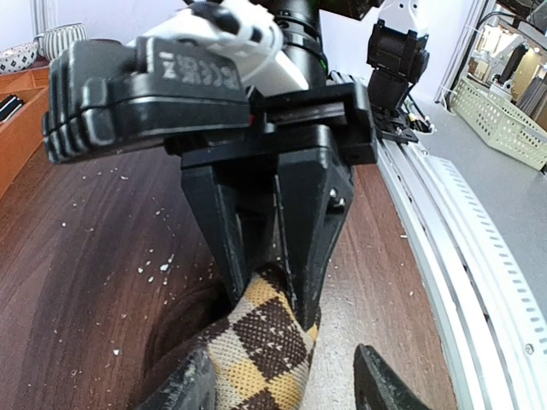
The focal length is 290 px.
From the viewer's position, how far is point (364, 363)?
0.262 feet

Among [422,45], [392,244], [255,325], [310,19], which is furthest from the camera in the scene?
[422,45]

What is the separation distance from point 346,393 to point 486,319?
0.134 meters

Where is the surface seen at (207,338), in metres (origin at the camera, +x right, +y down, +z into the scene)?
(-0.030, 0.050, 0.105)

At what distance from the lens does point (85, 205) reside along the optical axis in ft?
0.618

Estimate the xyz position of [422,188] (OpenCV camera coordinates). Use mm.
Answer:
(156, -27, 291)

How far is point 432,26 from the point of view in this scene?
500 millimetres

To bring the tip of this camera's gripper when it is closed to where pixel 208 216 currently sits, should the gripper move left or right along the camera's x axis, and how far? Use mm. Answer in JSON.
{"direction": "left", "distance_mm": 33}

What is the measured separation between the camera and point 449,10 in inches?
18.39

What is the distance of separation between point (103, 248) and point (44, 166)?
0.448ft

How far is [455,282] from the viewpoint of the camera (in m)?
0.200

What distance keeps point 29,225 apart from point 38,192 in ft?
0.129

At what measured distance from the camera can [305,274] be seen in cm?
11.3

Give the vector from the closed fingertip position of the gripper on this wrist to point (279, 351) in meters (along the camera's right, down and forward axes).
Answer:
(-0.002, 0.000, 0.007)

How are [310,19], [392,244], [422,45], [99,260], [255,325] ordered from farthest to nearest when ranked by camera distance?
[422,45] > [392,244] > [99,260] > [310,19] > [255,325]

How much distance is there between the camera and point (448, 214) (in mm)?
264

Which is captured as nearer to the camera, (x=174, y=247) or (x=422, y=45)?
(x=174, y=247)

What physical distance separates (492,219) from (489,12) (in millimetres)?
548

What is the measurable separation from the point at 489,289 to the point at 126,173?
1.082 feet

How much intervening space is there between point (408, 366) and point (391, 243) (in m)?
0.102

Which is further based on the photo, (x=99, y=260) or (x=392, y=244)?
(x=392, y=244)

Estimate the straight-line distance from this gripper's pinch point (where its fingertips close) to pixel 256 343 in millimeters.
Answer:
13

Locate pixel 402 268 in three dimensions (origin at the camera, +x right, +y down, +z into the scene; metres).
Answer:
(0.093, 0.042, 0.203)

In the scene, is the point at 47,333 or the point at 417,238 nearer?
the point at 47,333

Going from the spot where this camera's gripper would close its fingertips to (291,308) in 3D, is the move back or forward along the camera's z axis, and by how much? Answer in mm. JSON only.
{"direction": "forward", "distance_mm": 23}

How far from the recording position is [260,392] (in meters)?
0.089

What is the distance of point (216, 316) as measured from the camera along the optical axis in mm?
152
